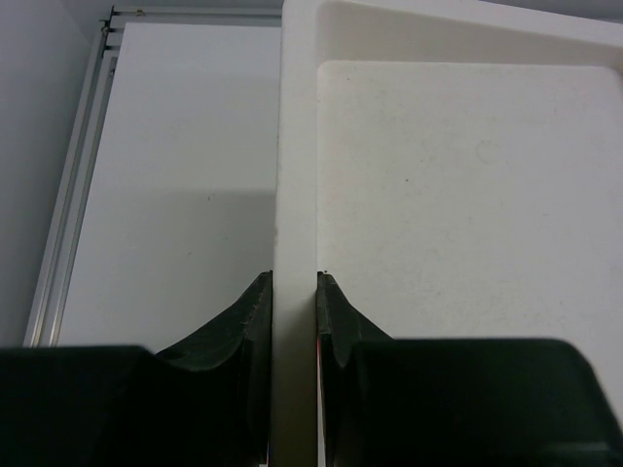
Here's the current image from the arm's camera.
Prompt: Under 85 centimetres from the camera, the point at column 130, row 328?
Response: yes

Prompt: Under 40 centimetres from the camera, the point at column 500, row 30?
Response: yes

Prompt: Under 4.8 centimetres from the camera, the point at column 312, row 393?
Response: no

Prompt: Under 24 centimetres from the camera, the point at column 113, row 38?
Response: no

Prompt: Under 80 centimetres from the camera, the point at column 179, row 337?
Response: yes

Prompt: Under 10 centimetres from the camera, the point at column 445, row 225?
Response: no

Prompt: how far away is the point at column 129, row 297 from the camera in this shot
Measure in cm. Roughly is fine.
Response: 39

